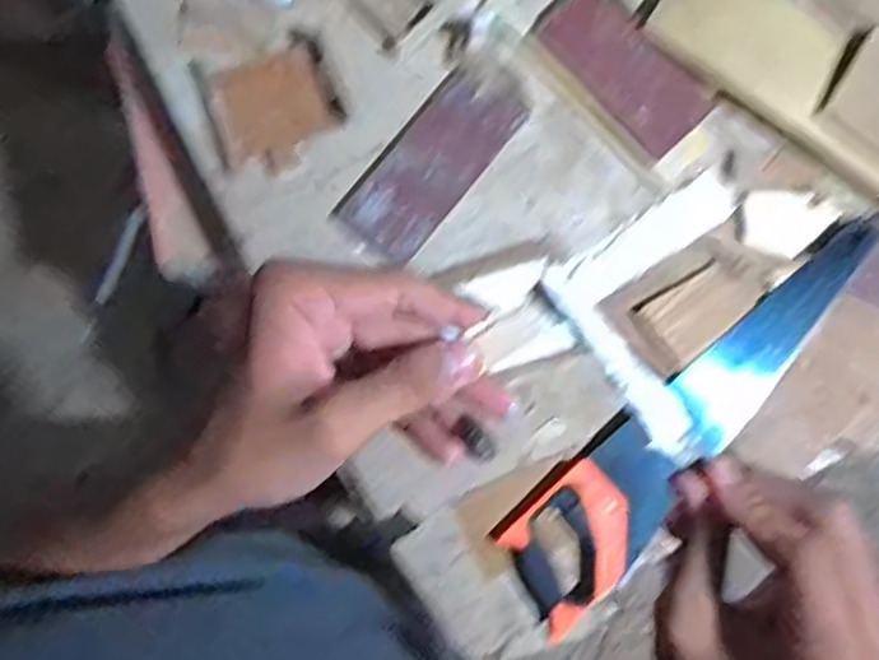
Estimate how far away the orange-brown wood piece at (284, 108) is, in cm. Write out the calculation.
Endpoints: (222, 154), (343, 111)
Real span ≈ 13.8 cm
Span in pixels = √((343 - 222)² + (154 - 111)²) = 128 px
Focal length ≈ 860 px
Distance from the camera = focal length · real span / span in pixels = 860 · 13.8 / 128 = 92.7 cm
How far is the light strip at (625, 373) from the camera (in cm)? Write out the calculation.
Endpoints: (551, 267), (694, 463)
Real span ≈ 9.1 cm
Span in pixels = √((694 - 551)² + (463 - 267)²) = 243 px
Distance from the camera = focal length · real span / span in pixels = 860 · 9.1 / 243 = 32.2 cm
